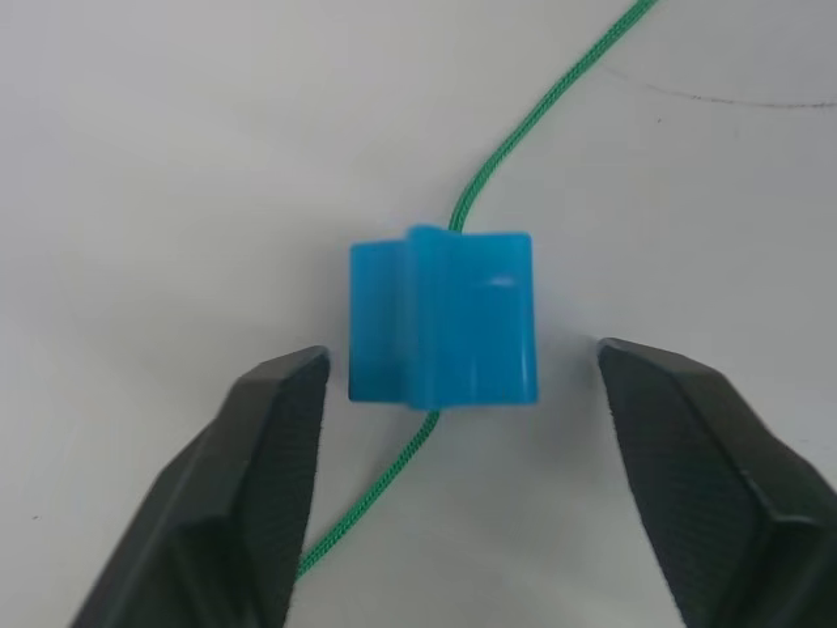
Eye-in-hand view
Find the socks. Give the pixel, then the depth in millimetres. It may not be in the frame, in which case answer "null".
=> null
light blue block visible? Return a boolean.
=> true
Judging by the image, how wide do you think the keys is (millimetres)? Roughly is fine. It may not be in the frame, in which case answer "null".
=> null
